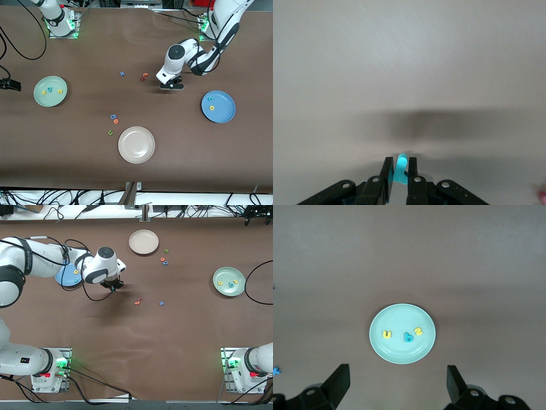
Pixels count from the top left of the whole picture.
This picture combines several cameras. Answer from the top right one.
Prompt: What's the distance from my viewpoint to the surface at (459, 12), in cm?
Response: From the lens, the surface at (459, 12) is about 15.7 centimeters away.

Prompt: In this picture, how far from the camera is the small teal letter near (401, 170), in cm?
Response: From where the picture was taken, the small teal letter near (401, 170) is about 15.3 centimeters away.

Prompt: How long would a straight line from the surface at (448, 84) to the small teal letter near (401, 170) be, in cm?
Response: Taking depth into account, the surface at (448, 84) and the small teal letter near (401, 170) are 9.4 centimeters apart.

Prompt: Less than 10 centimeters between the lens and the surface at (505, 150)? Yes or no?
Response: no

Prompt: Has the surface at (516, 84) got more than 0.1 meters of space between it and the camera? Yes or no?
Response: yes

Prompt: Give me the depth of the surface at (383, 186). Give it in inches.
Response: The surface at (383, 186) has a depth from the camera of 4.4 inches.

